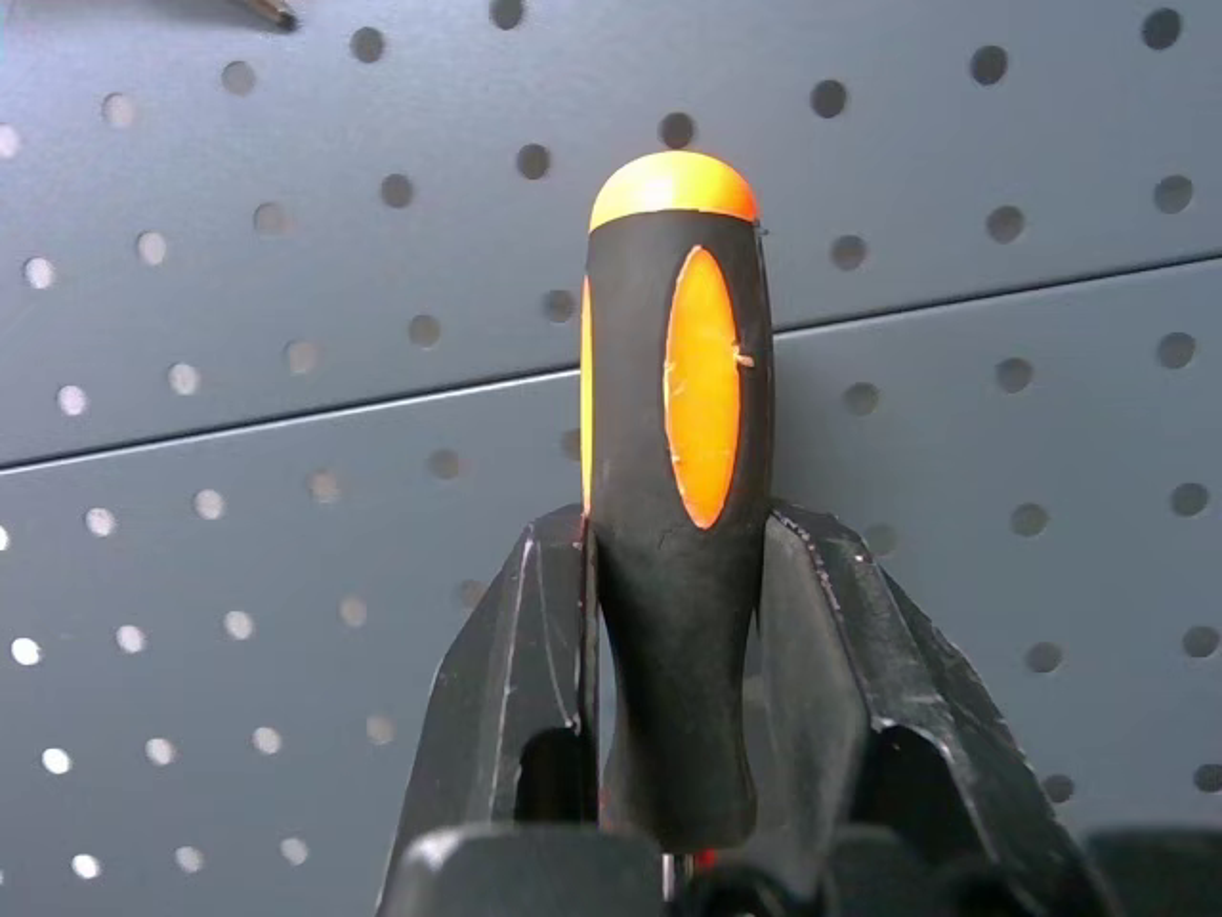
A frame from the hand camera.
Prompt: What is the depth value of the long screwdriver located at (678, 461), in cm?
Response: I'd estimate 8.6 cm.

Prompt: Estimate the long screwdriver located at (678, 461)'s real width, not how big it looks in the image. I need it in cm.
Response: Probably around 2.2 cm.

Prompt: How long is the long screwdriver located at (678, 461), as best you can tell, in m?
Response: I'd put the long screwdriver located at (678, 461) at 0.084 m.

